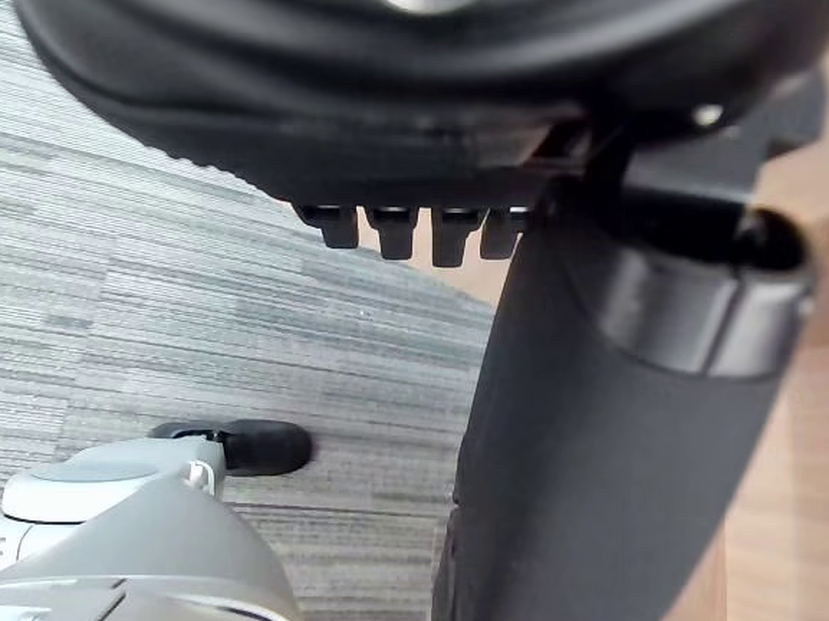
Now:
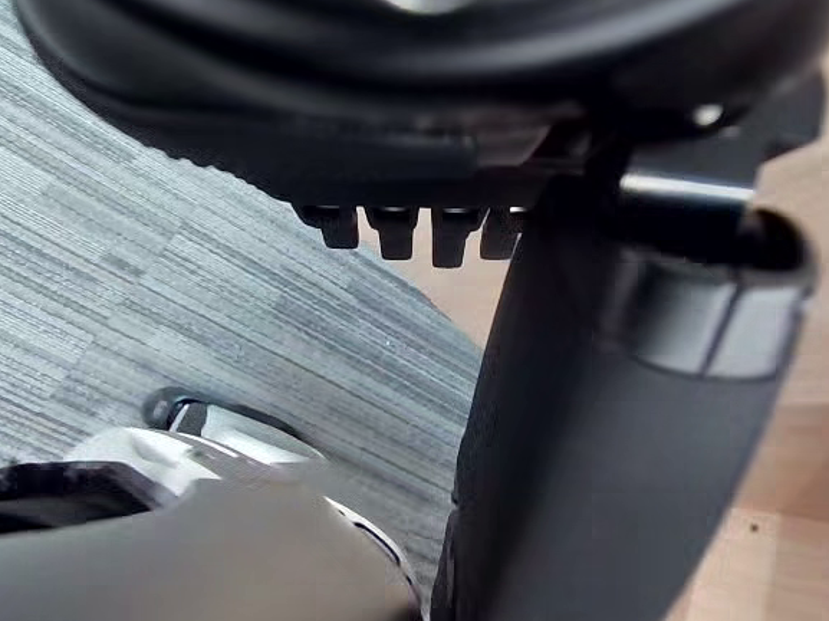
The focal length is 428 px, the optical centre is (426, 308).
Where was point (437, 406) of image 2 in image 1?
[429, 357]
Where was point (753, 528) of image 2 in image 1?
hidden
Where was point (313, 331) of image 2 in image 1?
[284, 325]
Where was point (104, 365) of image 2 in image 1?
[88, 425]
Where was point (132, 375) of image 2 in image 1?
[120, 425]
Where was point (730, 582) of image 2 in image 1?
hidden
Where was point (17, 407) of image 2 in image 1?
hidden
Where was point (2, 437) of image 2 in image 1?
hidden
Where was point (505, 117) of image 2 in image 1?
on the gripper
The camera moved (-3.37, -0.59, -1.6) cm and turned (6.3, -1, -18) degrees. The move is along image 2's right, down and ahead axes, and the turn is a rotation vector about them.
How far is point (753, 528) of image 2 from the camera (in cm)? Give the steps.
In image 1: hidden, so can't triangulate
Estimated depth ≈ 64.9 cm
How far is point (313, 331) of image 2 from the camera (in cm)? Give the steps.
In image 1: (284, 325)
Lens distortion: small
With the camera's turn undone = (284, 325) rotated by (-6.3, 1, 18) degrees = (286, 328)
Disparity in x = 286 − 313 = -27 px
Pixels from centre = 286 − 426 = -140 px
Depth = (focal length × move right − pixels from centre × move ahead) / disparity = (428 × (-3.37) − (-140) × (-1.6)) / (-27) = (-1442.36 − 224) / (-27) = -1666.36 / (-27) = 61.7 cm
